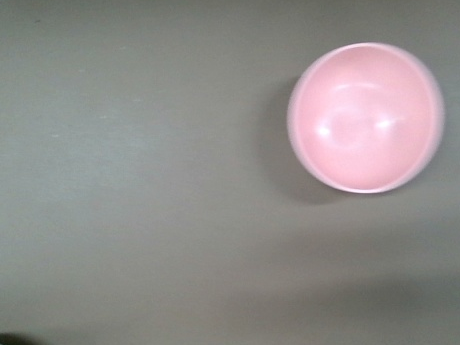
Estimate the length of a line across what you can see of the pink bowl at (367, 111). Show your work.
True span ≈ 13.9 cm
Edge pixels: (366, 43), (366, 192)
Span in pixels = 192 − 43 = 149 px
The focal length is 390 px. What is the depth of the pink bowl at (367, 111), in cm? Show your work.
Depth = focal length × true span / span in pixels = 390 × 13.9 / 149 = 36.4 cm
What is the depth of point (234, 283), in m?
0.433
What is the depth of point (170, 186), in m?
0.426
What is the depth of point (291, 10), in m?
0.403
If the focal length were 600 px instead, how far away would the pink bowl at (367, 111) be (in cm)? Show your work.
Depth = focal length × true span / span in pixels = 600 × 13.9 / 149 = 56.0 cm
